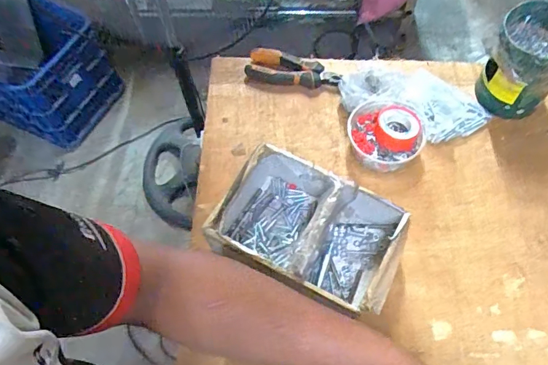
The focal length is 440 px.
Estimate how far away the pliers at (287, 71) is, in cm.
70.6
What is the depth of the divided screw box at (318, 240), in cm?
56.4
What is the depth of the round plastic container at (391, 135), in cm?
65.4
